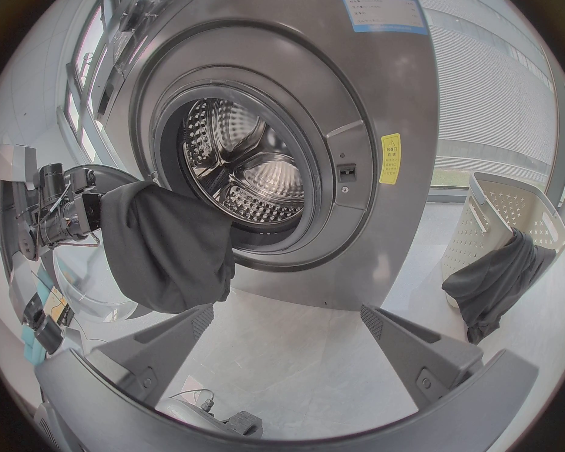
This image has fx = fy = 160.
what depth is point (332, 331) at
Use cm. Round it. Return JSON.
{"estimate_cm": 43}
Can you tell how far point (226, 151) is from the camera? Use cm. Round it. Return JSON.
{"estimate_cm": 53}
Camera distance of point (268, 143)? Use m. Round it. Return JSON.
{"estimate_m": 0.46}
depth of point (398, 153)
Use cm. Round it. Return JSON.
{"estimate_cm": 13}
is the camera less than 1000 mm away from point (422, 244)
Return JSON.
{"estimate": true}
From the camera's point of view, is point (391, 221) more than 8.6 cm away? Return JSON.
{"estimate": true}
